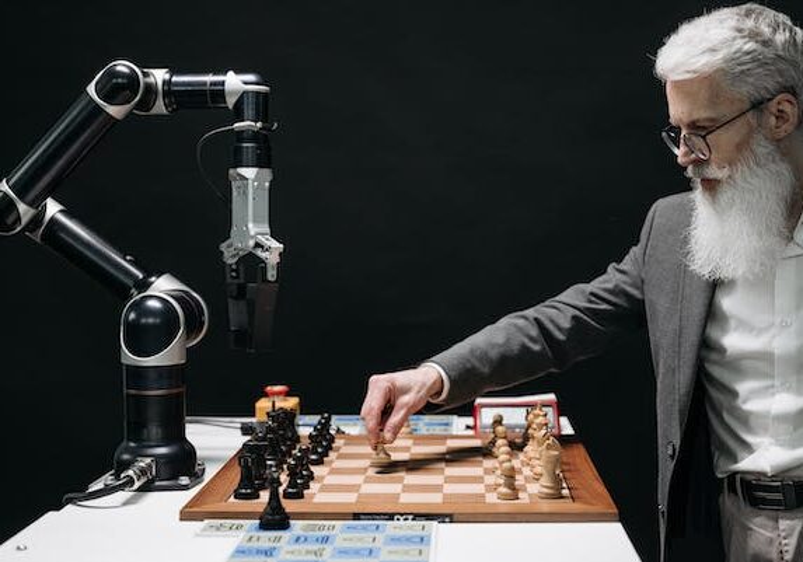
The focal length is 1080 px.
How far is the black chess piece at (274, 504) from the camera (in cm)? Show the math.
Opposite edges: (277, 475), (276, 531)
Actual span: about 10.5 cm
Apparent span = sqrt((277 - 276)^2 + (531 - 475)^2) = 56 px
Depth = focal length * actual span / apparent span = 1080 * 10.5 / 56 = 202.5 cm
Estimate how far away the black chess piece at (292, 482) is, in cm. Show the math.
Opposite edges: (294, 460), (293, 499)
Actual span: about 8.0 cm
Apparent span = sqrt((294 - 293)^2 + (499 - 460)^2) = 39 px
Depth = focal length * actual span / apparent span = 1080 * 8.0 / 39 = 221.5 cm
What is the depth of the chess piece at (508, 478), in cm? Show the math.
Opposite edges: (505, 462), (510, 500)
Actual span: about 7.9 cm
Apparent span = sqrt((510 - 505)^2 + (500 - 462)^2) = 38 px
Depth = focal length * actual span / apparent span = 1080 * 7.9 / 38 = 224.5 cm
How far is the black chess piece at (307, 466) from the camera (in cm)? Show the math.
Opposite edges: (302, 445), (309, 482)
Actual span: about 8.2 cm
Apparent span = sqrt((309 - 302)^2 + (482 - 445)^2) = 38 px
Depth = focal length * actual span / apparent span = 1080 * 8.2 / 38 = 233.1 cm
